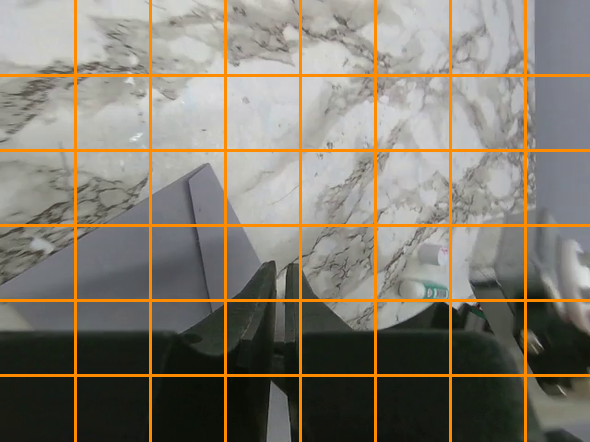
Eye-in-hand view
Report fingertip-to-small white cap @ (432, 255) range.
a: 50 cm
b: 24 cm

b

